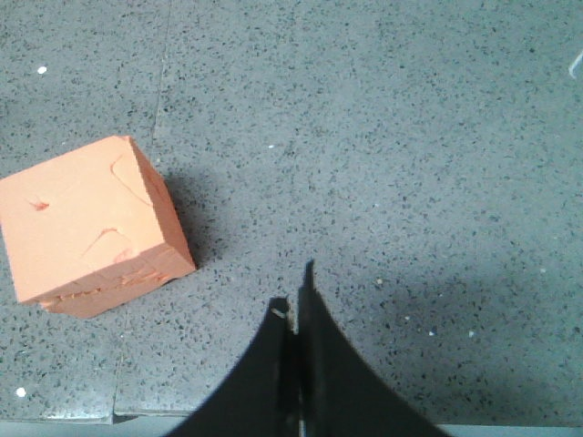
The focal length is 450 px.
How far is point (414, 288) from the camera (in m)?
0.240
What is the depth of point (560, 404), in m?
0.218
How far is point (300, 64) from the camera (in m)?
0.293
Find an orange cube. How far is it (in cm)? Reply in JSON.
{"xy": [94, 237], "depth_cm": 19.4}
